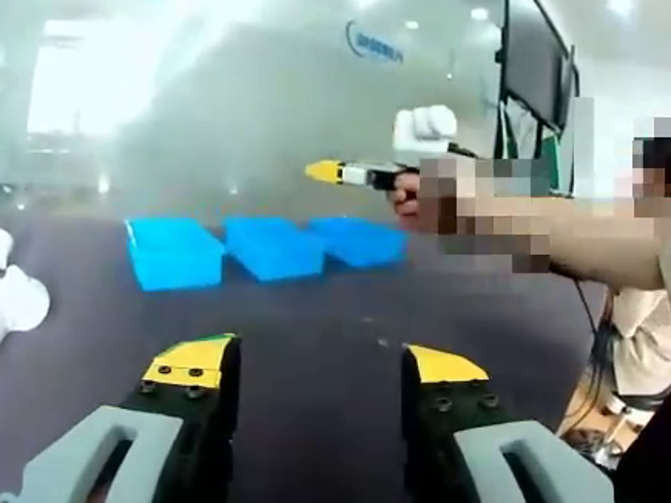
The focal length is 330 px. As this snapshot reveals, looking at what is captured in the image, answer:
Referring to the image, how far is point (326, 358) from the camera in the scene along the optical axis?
11.99 inches

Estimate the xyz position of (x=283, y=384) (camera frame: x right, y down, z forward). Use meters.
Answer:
(-0.043, 0.113, 0.257)

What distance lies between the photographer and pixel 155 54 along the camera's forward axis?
493 mm

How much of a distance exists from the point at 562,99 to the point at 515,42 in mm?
496

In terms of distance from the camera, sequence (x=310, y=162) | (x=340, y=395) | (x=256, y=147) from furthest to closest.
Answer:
(x=310, y=162) > (x=256, y=147) > (x=340, y=395)

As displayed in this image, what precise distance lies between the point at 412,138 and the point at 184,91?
49.7 centimetres

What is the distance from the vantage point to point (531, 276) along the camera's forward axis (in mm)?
631

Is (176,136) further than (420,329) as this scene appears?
Yes

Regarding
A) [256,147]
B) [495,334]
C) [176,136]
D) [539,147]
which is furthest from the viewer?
[539,147]

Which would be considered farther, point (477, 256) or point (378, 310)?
point (477, 256)

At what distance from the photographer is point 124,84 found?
479 mm

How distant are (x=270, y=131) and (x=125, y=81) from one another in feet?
1.175

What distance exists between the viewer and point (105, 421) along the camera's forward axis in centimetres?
5.7

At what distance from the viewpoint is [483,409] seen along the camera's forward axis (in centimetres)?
7.2

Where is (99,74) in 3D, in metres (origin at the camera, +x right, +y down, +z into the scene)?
(-0.461, -0.324, 0.439)

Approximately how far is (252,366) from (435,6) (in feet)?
4.109

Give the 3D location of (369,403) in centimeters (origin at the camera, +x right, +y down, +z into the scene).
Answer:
(2.8, 12.6, 24.7)

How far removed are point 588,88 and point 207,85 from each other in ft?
10.686

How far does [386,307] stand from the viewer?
43.4cm

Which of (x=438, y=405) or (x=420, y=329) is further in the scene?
(x=420, y=329)

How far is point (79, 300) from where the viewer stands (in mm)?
289

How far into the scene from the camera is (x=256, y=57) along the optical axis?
629 millimetres

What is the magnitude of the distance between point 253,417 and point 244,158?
1.999 feet
